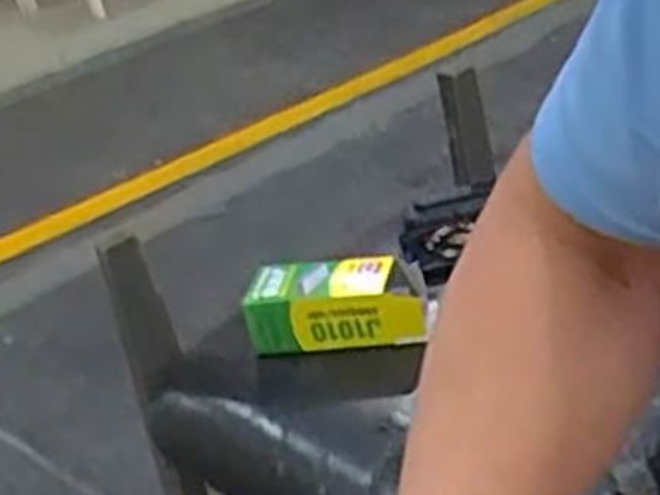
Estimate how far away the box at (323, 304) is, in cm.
91.9
